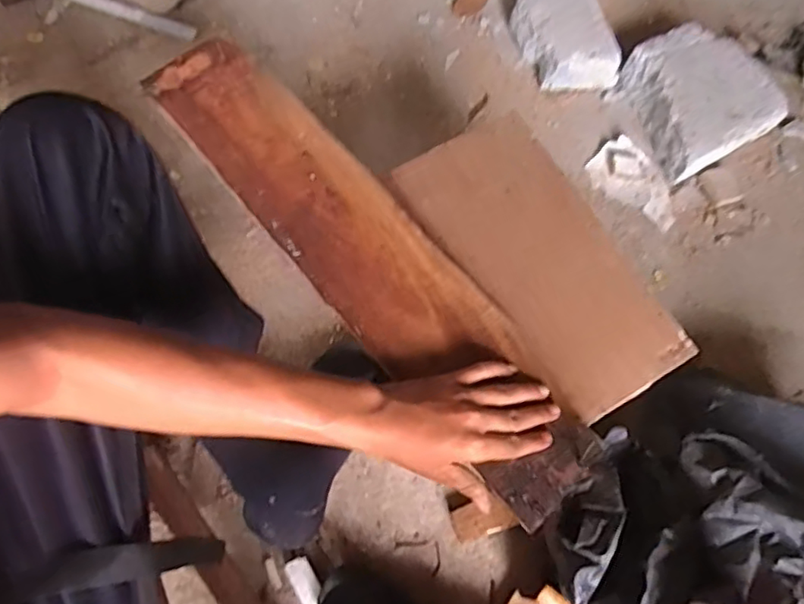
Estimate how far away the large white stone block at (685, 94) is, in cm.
89.9
